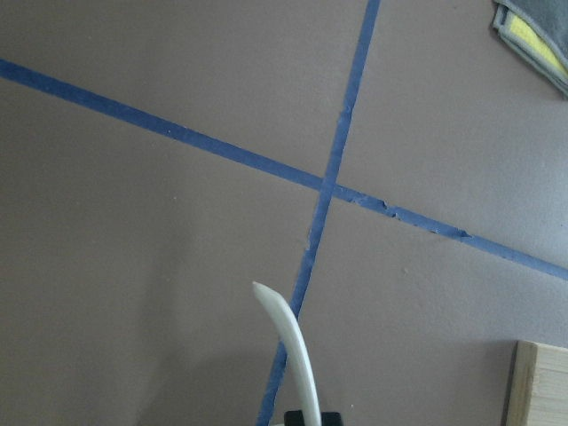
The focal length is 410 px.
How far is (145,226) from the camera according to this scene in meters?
0.251

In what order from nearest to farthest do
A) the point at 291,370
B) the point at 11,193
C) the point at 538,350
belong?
the point at 11,193 < the point at 291,370 < the point at 538,350

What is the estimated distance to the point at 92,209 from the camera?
9.48 inches

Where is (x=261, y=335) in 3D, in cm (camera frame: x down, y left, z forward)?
(7.9, 1.5, 27.3)

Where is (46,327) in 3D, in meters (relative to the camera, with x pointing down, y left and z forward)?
(0.062, 0.133, 0.230)

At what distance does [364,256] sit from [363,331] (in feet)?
0.180

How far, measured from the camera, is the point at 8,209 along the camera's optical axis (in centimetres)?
22.6

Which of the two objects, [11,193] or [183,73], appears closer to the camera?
[11,193]

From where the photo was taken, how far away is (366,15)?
12.38 inches

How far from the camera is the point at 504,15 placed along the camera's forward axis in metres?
0.362

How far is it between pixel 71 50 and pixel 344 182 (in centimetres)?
19.3

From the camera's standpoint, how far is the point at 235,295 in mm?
268

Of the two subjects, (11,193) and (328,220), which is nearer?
(11,193)

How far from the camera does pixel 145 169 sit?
0.827 feet

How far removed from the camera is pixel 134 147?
0.250m

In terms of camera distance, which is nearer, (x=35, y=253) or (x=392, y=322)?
(x=35, y=253)

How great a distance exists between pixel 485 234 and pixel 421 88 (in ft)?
0.437

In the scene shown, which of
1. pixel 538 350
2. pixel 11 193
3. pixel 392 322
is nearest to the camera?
pixel 11 193

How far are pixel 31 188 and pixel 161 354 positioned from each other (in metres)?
0.121

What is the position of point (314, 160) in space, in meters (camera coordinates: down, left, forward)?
(-0.039, -0.021, 0.293)

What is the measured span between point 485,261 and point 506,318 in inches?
2.11

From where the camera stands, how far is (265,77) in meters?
0.283

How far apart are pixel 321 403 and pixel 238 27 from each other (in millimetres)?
263
